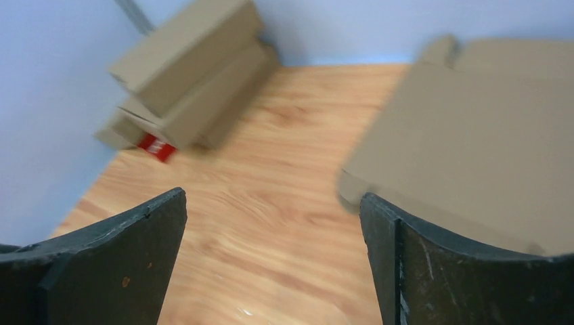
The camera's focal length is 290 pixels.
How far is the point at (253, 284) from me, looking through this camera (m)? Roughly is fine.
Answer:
The camera is 0.39 meters from the point at (253, 284).
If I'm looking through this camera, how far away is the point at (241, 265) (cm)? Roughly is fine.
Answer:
The camera is 42 centimeters from the point at (241, 265).
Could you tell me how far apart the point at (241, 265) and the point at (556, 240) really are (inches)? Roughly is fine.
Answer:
It's about 15 inches.
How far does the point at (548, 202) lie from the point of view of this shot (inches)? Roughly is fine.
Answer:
Looks like 13 inches.
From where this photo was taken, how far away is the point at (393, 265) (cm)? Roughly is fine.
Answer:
10 centimeters or so.
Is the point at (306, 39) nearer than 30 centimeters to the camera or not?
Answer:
Nope
